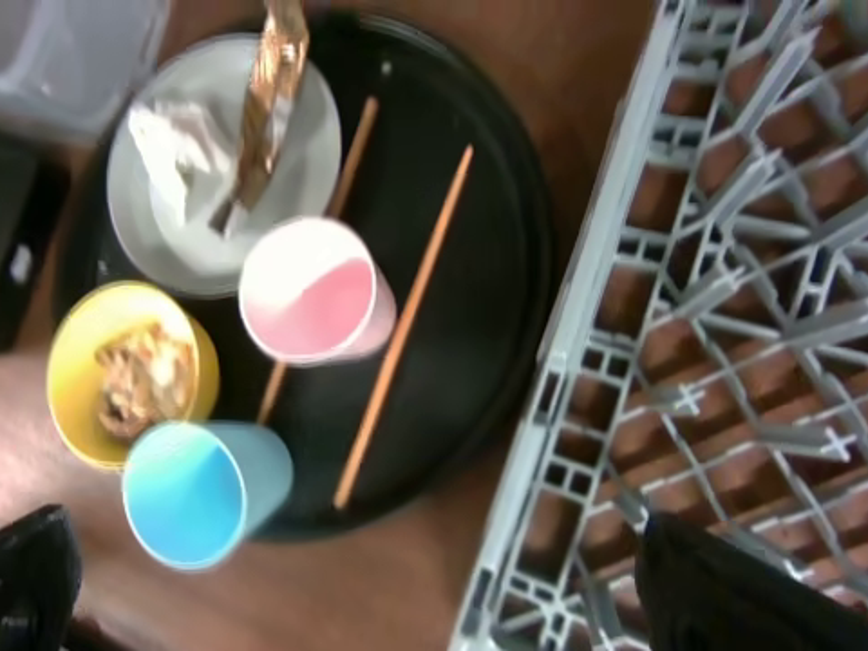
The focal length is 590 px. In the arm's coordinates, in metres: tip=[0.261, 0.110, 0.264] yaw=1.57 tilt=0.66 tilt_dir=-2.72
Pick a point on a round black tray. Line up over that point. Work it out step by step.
Round black tray: pixel (465, 362)
Going straight down, the gripper lands at: (494, 454)
Gap right in the image ~ -0.015 m
Gap up in the image ~ 0.056 m
Image right, in the arm's axes = (cos(yaw), sin(yaw)) = (cos(1.57), sin(1.57)) = (0.001, 1.000)
Image up, in the arm's axes = (-sin(yaw), cos(yaw)) = (-1.000, 0.001)
Move = gap right * image right + gap up * image up = -0.015 * (0.001, 1.000) + 0.056 * (-1.000, 0.001) = (-0.056, -0.015) m
New position = tip + move = (0.261, 0.110) + (-0.056, -0.015) = (0.205, 0.095) m
Length of the move = sqrt((-0.056)**2 + (-0.015)**2) = 0.058 m
Lined up already (within 0.02 m)? 0.058 >= 0.02, so no
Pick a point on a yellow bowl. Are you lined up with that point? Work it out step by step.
Yellow bowl: pixel (125, 306)
Going straight down, the gripper lands at: (494, 454)
Gap right in the image ~ -0.240 m
Gap up in the image ~ 0.097 m
Image right, in the arm's axes = (cos(yaw), sin(yaw)) = (cos(1.57), sin(1.57)) = (0.001, 1.000)
Image up, in the arm's axes = (-sin(yaw), cos(yaw)) = (-1.000, 0.001)
Move = gap right * image right + gap up * image up = -0.240 * (0.001, 1.000) + 0.097 * (-1.000, 0.001) = (-0.097, -0.240) m
New position = tip + move = (0.261, 0.110) + (-0.097, -0.240) = (0.164, -0.130) m
Length of the move = sqrt((-0.097)**2 + (-0.240)**2) = 0.259 m
Lined up (within 0.02 m)? 0.259 >= 0.02, so no
